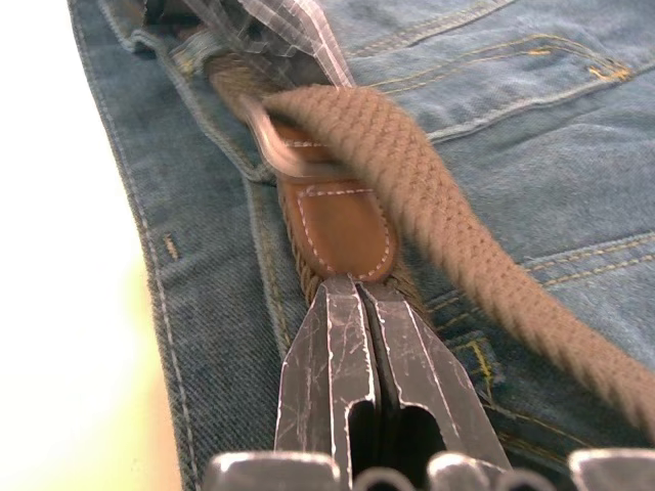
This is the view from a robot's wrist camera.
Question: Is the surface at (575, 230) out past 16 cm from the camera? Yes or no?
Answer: no

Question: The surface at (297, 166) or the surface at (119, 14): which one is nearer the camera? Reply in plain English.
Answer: Between the surface at (297, 166) and the surface at (119, 14), the one more in the foreground is the surface at (297, 166).

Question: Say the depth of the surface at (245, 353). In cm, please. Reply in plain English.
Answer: The z-distance from the camera to the surface at (245, 353) is 10.7 cm.

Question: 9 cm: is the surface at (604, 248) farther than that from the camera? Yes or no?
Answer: yes

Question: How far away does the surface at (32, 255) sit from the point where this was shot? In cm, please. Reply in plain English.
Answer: The camera sees the surface at (32, 255) at a depth of 12.9 cm.

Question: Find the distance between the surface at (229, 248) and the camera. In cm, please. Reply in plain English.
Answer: The surface at (229, 248) is at a depth of 12.5 cm.

